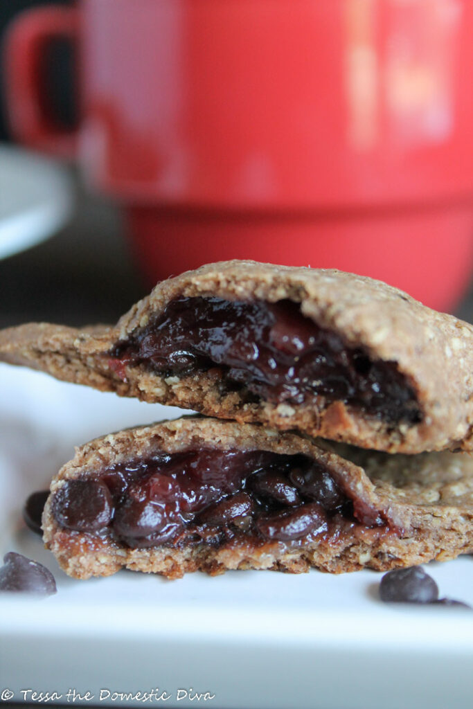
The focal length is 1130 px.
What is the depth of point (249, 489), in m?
0.182
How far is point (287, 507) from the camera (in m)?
0.179
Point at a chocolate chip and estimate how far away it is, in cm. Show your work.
Pixel: (293, 523)
Edge pixels: (259, 530), (325, 517)
Size in pixels = √((325 − 259)² + (530 − 517)²) = 67 px
Actual size ≈ 1.1 cm
Distance = focal length × actual size ÷ size in pixels = 1130 × 1.1 ÷ 67 = 18.6 cm
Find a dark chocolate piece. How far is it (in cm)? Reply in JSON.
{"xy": [408, 586], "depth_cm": 16.4}
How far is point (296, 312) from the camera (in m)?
0.170
